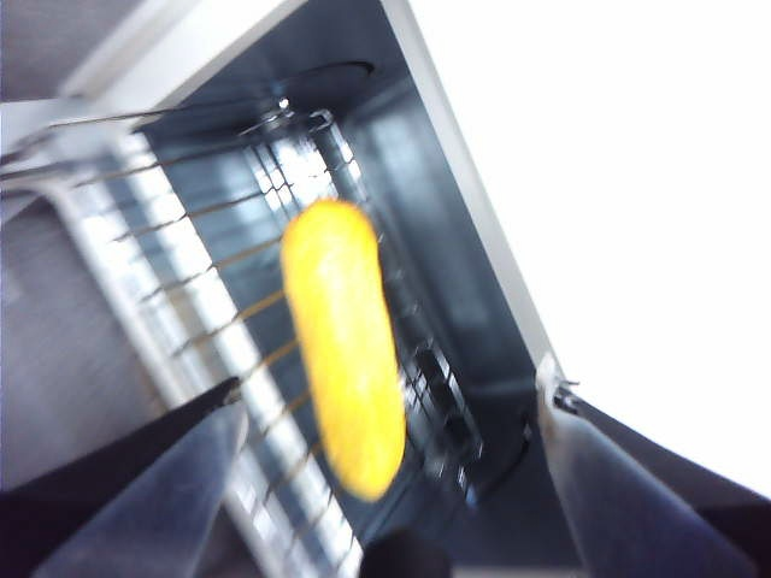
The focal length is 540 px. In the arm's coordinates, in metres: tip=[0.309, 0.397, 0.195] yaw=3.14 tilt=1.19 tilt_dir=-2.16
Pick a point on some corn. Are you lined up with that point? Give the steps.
Corn: pixel (343, 348)
Spot straight below the gripper: (44, 469)
Error right in the image ≈ 0.060 m
Error up in the image ≈ 0.049 m
Image right, in the arm's axes = (cos(yaw), sin(yaw)) = (cos(3.14), sin(3.14)) = (-1.000, 0.002)
Image up, in the arm's axes = (-sin(yaw), cos(yaw)) = (-0.002, -1.000)
Move = error right × image right + error up × image up = 0.060 × (-1.000, 0.002) + 0.049 × (-0.002, -1.000) = (-0.060, -0.049) m
Target = tip + move = (0.309, 0.397) + (-0.060, -0.049) = (0.249, 0.348) m
Distance to move = √((-0.060)² + (-0.049)²) = 0.077 m
Lined up (within 0.02 m)? 0.077 ≥ 0.02, so no
